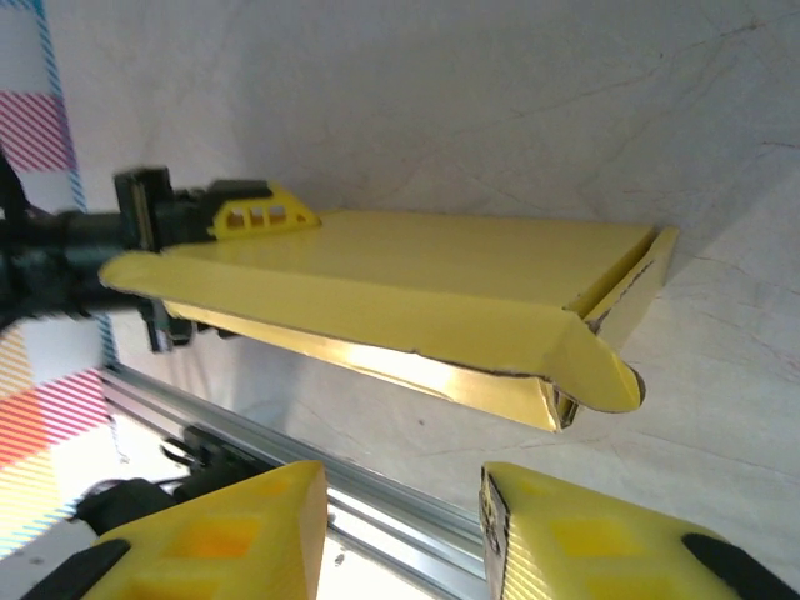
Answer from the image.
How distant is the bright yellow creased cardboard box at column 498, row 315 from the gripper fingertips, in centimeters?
Distance from the claw tips to the bright yellow creased cardboard box at column 498, row 315 is estimated at 5.2 centimeters.
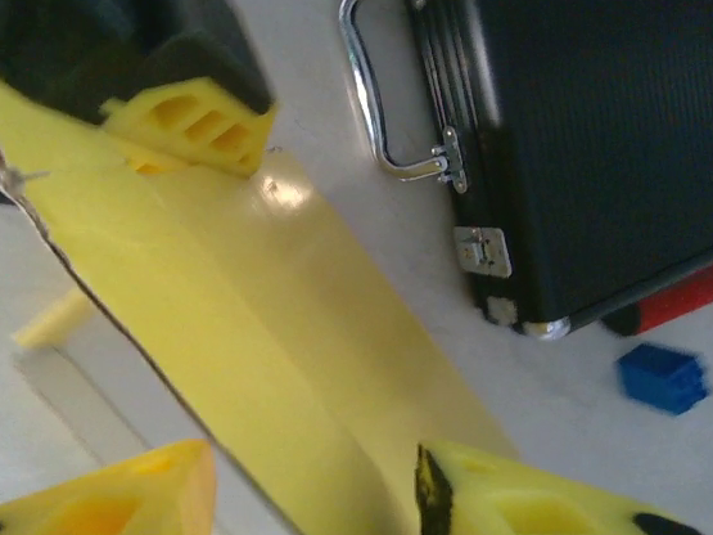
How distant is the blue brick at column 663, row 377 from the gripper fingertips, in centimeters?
Distance from the claw tips to the blue brick at column 663, row 377 is estimated at 33.3 centimeters.
